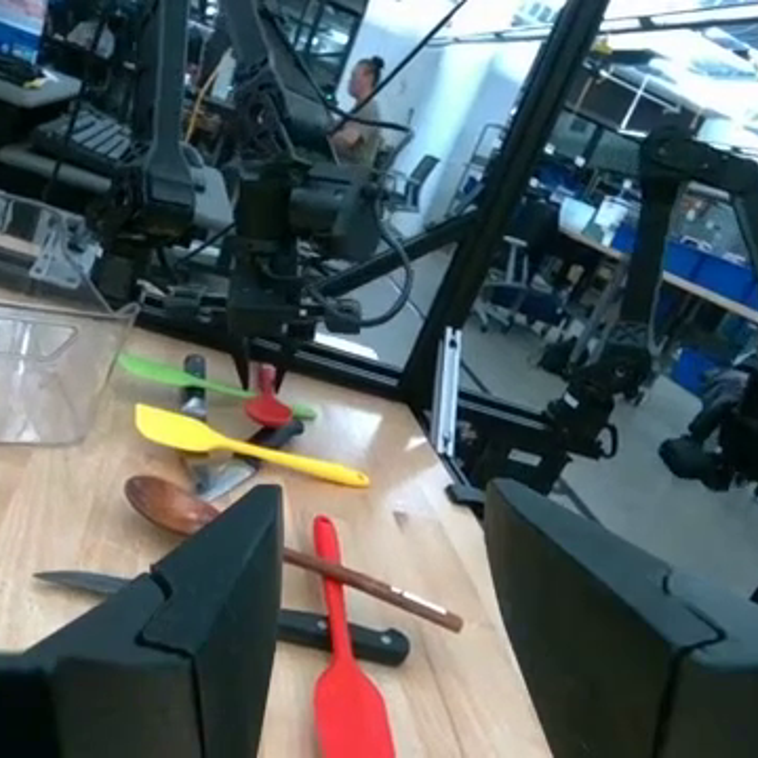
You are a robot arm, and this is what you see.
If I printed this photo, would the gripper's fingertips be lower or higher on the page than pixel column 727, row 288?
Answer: The gripper's fingertips are lower in the photo.
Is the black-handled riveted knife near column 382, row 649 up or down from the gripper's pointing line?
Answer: Move the gripper down.
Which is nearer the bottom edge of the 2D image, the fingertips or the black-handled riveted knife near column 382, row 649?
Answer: The black-handled riveted knife near column 382, row 649 is nearer the bottom of the 2D image than the fingertips.
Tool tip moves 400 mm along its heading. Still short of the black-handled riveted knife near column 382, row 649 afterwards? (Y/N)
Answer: N
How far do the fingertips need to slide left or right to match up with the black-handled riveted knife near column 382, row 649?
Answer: Roughly 2.7 cm to the right.
